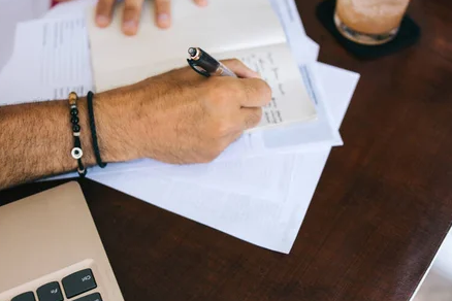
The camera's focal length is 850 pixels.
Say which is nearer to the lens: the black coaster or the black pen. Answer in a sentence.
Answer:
For the black coaster versus the black pen, closer to the camera is the black pen.
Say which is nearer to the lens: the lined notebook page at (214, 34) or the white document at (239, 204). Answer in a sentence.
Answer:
For the lined notebook page at (214, 34) versus the white document at (239, 204), closer to the camera is the white document.
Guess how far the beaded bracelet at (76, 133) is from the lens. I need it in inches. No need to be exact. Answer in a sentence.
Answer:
Measured from the camera, the beaded bracelet at (76, 133) is 27 inches away.
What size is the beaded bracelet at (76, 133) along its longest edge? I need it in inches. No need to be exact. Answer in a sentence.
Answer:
The estimated length of the beaded bracelet at (76, 133) is 3 inches.
